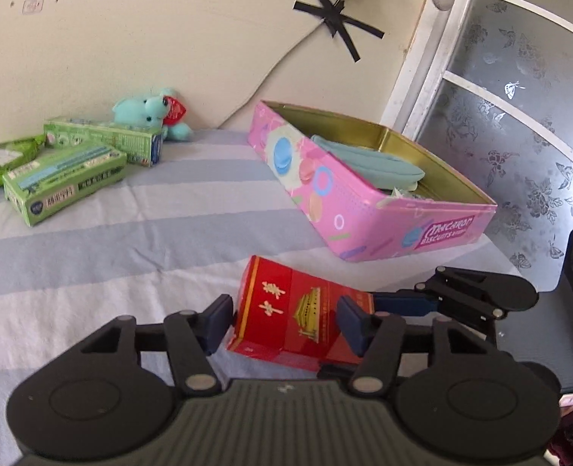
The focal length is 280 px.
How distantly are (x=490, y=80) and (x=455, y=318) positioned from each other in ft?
1.923

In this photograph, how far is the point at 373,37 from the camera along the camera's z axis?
47.5 centimetres

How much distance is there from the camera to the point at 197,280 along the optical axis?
18.8cm

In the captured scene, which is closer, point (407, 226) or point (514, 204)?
point (407, 226)

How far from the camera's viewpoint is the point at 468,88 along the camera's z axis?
0.486 meters

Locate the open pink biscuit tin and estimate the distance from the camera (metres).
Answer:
[366,203], 0.223 metres

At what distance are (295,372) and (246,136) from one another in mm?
398

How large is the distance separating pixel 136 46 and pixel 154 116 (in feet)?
0.391

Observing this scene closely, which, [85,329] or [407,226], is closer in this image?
[85,329]

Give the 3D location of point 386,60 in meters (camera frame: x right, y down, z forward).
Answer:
(0.231, -0.397, 0.533)

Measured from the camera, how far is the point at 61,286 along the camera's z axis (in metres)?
0.144

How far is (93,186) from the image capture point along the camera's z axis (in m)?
0.223

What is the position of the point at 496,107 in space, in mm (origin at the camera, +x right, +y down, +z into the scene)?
(458, -272, 444)

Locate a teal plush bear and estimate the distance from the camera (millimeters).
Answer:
[155, 112], 319 millimeters

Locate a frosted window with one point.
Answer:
[516,126]

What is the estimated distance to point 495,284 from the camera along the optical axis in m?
0.162

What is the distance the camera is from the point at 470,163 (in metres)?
0.531

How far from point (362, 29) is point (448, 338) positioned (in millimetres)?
592

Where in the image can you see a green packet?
(7,158)

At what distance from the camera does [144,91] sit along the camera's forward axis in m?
0.347

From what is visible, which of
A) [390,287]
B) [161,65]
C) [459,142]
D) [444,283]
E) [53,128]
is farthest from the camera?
[459,142]

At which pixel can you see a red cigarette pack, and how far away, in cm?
(291,313), 14.3 cm
